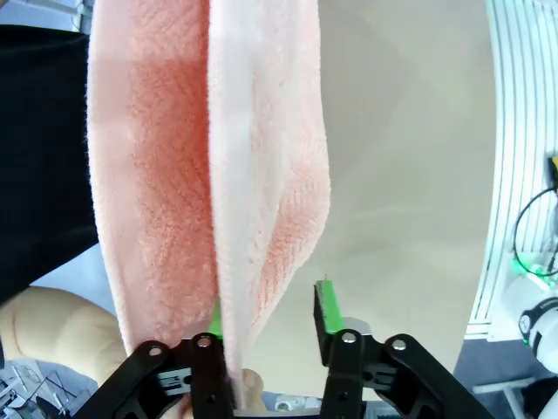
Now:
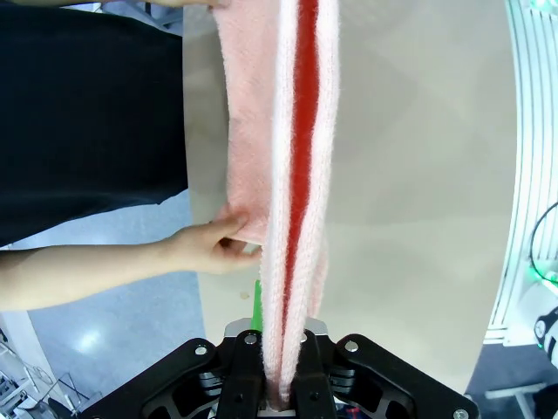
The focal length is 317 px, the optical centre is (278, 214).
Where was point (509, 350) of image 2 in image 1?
[494, 345]
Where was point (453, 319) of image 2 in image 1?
[431, 313]
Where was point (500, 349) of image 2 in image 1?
[485, 344]
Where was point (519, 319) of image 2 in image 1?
[503, 314]
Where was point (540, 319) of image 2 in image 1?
[524, 314]
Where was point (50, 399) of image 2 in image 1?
[38, 397]
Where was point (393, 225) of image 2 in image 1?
[364, 215]
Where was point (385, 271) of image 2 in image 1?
[357, 262]
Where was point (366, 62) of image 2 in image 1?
[334, 45]
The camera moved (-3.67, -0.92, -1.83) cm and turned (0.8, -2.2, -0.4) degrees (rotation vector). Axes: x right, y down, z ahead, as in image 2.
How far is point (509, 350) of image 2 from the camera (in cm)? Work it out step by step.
Same point in image 1: (494, 345)
Lens distortion: too large to triangulate
Estimated depth ~ 145.4 cm
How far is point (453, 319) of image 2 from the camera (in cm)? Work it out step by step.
Same point in image 1: (431, 313)
Lens distortion: too large to triangulate
Estimated depth ~ 52.1 cm
